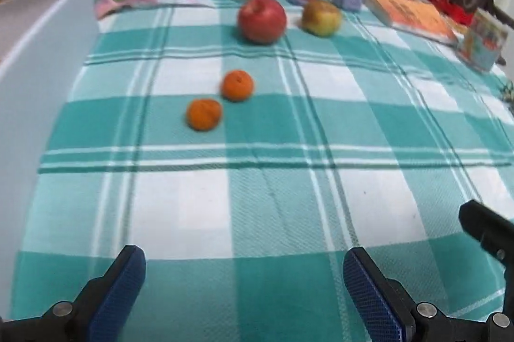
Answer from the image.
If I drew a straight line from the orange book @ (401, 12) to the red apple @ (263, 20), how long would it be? About 39.4cm apart.
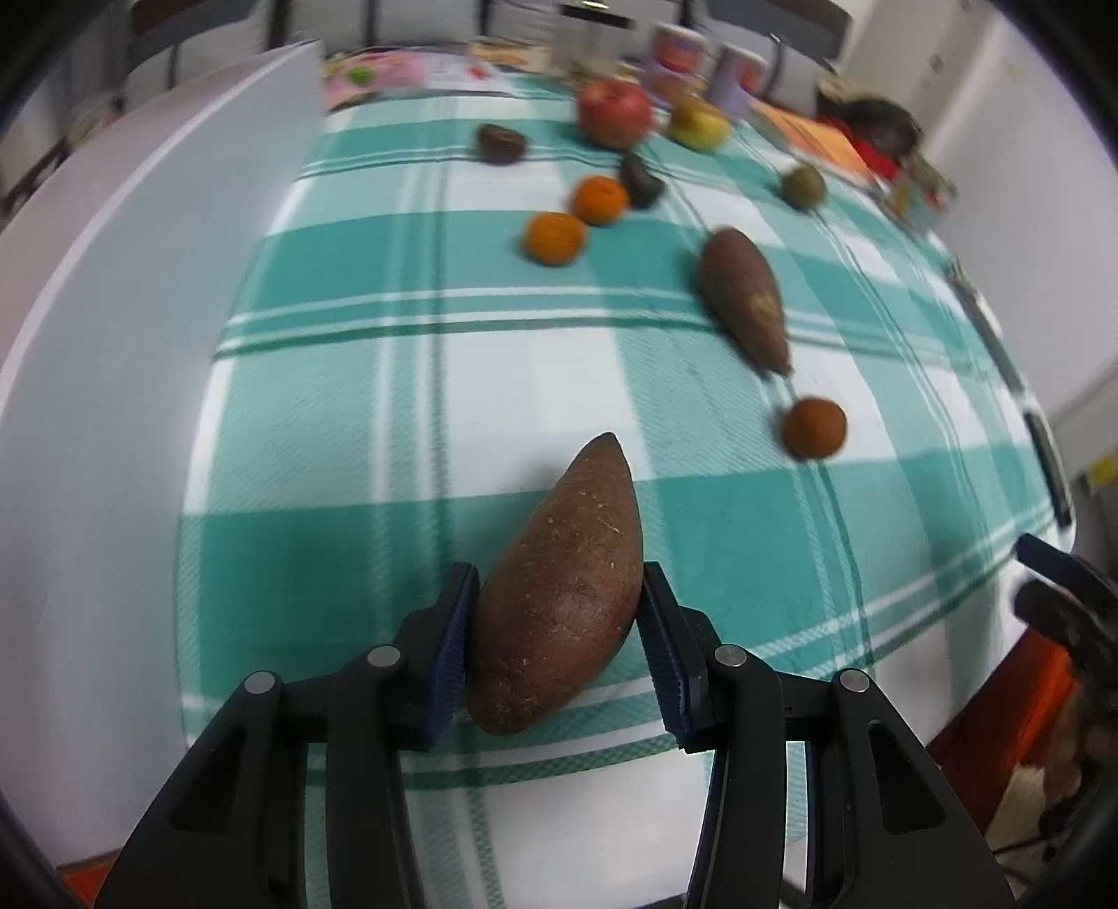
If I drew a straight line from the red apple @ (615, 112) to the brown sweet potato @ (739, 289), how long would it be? About 19.9cm apart.
